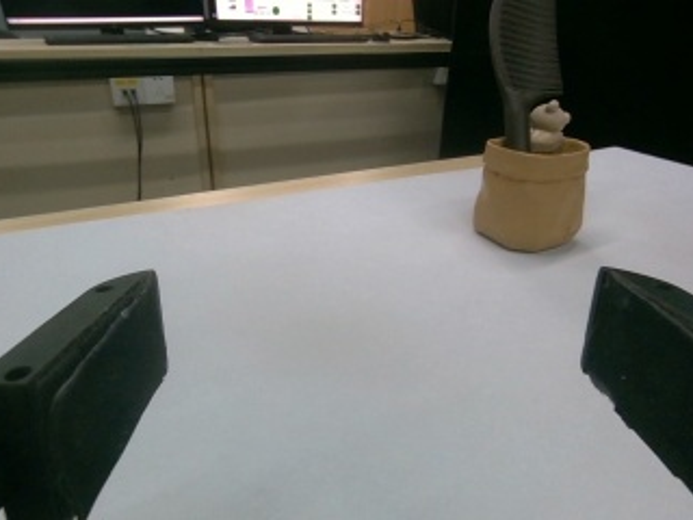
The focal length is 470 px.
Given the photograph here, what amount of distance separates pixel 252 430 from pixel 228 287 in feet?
0.408

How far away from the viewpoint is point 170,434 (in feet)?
0.668

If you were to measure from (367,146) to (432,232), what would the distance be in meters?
1.415

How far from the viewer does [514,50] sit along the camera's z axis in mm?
379

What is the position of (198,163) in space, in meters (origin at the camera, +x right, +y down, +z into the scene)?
(-0.468, -0.303, 1.461)

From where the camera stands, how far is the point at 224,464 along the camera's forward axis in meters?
0.192

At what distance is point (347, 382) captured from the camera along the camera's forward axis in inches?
9.35

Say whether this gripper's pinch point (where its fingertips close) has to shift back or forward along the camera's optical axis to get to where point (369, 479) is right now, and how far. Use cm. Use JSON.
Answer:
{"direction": "forward", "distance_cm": 7.6}

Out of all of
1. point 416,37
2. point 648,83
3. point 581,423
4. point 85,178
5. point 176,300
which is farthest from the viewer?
point 416,37

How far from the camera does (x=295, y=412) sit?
8.61 inches

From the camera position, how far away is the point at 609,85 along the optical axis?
41.97 inches

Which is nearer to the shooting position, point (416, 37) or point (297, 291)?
point (297, 291)

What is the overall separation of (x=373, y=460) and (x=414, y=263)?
0.588 ft

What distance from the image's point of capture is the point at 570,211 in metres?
0.367

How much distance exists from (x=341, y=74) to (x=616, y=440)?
1.550 metres

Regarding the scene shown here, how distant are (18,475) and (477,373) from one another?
0.222 metres

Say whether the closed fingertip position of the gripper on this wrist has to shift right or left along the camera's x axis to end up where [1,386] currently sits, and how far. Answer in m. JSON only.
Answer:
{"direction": "left", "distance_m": 0.046}

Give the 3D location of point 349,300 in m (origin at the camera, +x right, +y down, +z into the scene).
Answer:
(0.002, 0.026, 0.304)

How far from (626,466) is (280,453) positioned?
14.6 centimetres

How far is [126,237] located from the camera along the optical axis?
369 millimetres

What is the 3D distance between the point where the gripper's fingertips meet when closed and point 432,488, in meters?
0.115

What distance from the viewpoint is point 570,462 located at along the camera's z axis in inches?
7.96

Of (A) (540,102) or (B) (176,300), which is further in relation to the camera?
(A) (540,102)

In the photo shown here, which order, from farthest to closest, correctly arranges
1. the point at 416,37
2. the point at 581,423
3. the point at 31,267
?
the point at 416,37 > the point at 31,267 > the point at 581,423

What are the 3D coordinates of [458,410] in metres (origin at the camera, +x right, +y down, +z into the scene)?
(0.053, 0.071, 0.225)

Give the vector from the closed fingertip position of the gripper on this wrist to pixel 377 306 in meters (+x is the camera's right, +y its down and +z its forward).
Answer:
(0.015, 0.022, 0.185)
